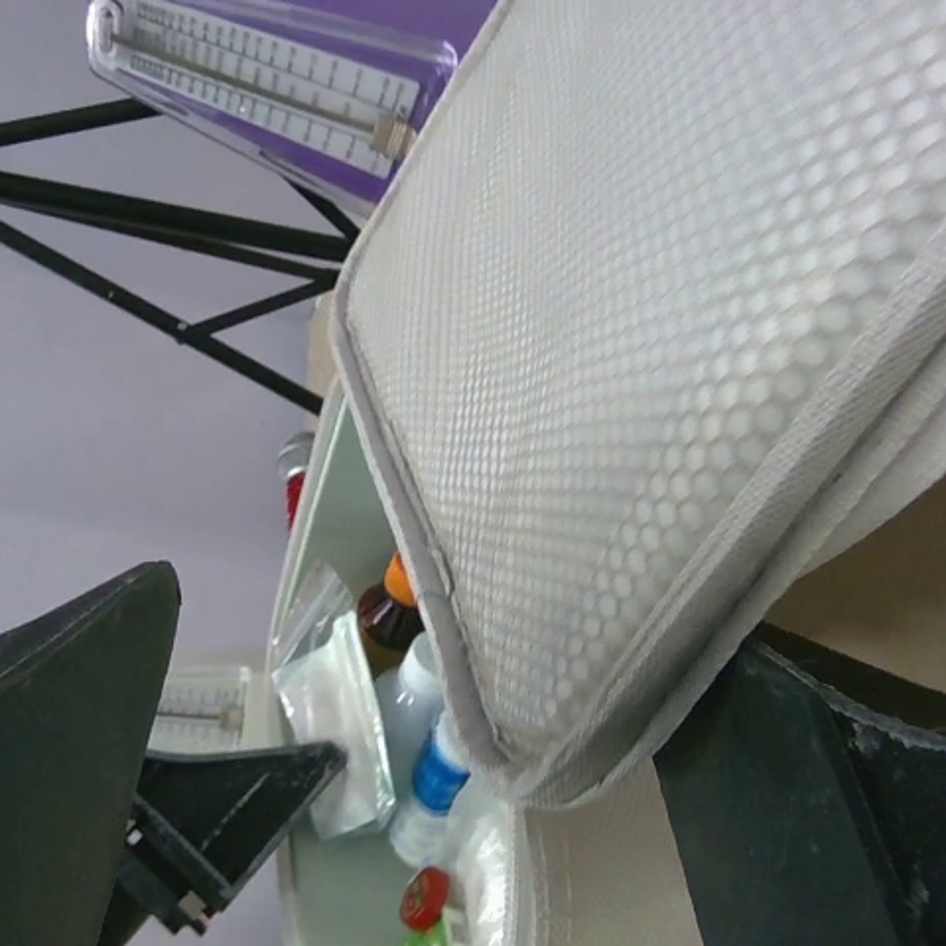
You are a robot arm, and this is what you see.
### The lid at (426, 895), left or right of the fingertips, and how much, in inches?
Close to 0.5 in to the right.

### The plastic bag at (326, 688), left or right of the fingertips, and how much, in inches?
Close to 1.3 in to the left.

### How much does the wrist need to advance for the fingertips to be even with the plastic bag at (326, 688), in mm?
81 mm from the fingertips.

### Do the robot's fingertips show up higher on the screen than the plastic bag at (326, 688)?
Yes.

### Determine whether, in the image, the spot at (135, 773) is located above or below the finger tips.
The spot at (135, 773) appears below the finger tips in the image.

